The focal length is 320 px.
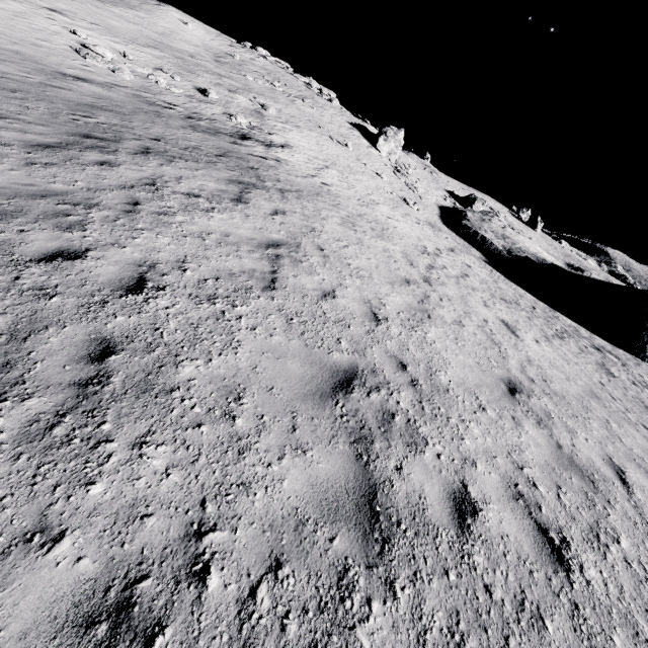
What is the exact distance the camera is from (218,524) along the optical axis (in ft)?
8.01

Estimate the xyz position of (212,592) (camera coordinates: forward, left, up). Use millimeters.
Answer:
(2107, 728, -1749)

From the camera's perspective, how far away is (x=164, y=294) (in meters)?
4.49

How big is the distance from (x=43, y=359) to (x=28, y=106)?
379 inches

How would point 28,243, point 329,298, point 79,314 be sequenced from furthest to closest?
1. point 329,298
2. point 28,243
3. point 79,314

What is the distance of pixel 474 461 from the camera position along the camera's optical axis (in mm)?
4094

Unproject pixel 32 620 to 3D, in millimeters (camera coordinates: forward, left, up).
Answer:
(1748, 1571, -1598)

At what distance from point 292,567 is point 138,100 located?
18596 mm

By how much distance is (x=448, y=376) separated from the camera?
5750mm

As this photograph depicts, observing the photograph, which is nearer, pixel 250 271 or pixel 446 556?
pixel 446 556

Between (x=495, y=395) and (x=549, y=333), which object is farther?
(x=549, y=333)

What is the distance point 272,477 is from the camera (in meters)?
2.91

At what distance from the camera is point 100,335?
11.6 ft

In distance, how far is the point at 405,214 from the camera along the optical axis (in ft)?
76.2

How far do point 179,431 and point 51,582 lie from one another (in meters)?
1.21

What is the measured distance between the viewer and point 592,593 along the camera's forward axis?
3172 millimetres

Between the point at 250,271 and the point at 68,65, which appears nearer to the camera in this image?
the point at 250,271

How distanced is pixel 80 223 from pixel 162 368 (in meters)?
3.38

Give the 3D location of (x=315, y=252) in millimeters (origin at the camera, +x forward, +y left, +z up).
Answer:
(7934, 211, 1748)

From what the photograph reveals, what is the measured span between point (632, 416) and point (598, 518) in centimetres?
635

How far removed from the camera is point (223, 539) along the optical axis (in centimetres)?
238

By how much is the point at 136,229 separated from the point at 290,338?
334cm

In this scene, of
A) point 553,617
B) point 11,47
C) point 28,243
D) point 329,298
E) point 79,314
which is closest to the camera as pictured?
point 553,617
